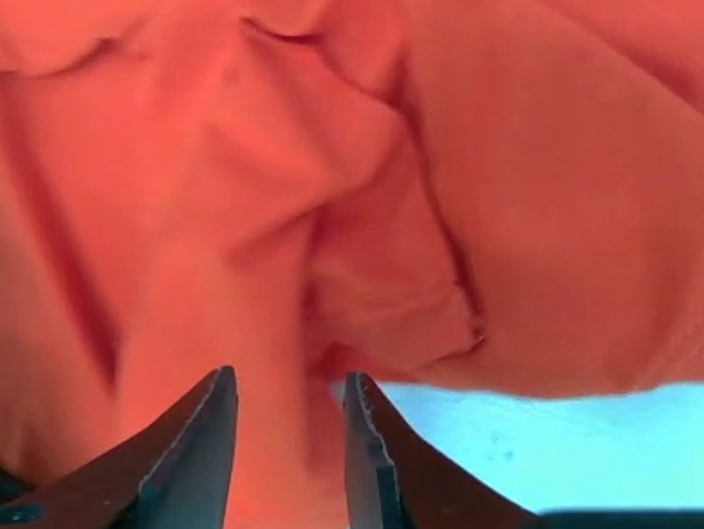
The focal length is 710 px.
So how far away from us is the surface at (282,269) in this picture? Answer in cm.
Maybe 18 centimetres.
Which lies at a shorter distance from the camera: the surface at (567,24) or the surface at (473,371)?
I'd say the surface at (567,24).
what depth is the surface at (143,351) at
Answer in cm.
I'd say 20 centimetres.
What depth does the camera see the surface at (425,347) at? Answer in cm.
The camera is 19 centimetres from the surface at (425,347).
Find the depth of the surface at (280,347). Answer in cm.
It's roughly 19 centimetres from the lens.
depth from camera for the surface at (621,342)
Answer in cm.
Depth: 17 centimetres.
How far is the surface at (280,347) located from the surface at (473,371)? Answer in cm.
About 5 centimetres, straight-line.
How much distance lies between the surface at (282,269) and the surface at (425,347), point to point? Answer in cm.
The distance is about 4 centimetres.
